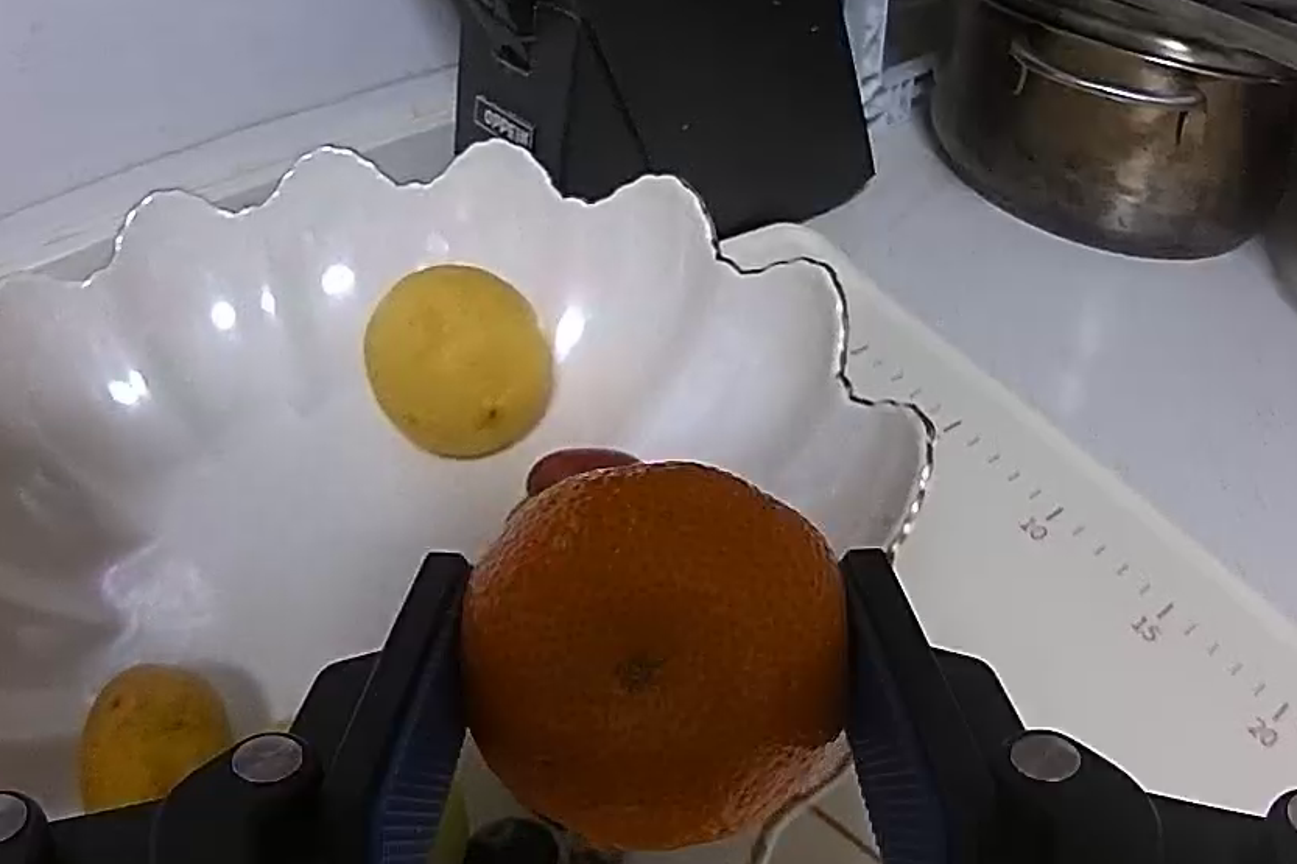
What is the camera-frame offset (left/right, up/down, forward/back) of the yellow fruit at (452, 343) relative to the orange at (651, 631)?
Left 0.056 meters, then up 0.027 meters, then forward 0.168 meters.
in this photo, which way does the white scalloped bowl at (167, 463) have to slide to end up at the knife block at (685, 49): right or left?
Right.
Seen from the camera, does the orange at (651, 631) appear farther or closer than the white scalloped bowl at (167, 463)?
Closer.
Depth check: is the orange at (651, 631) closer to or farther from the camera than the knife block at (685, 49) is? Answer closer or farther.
Closer.
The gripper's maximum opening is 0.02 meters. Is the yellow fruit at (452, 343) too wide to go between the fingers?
Yes.
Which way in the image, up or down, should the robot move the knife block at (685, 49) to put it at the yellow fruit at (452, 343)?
Down.
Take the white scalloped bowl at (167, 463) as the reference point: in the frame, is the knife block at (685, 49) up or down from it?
Up.
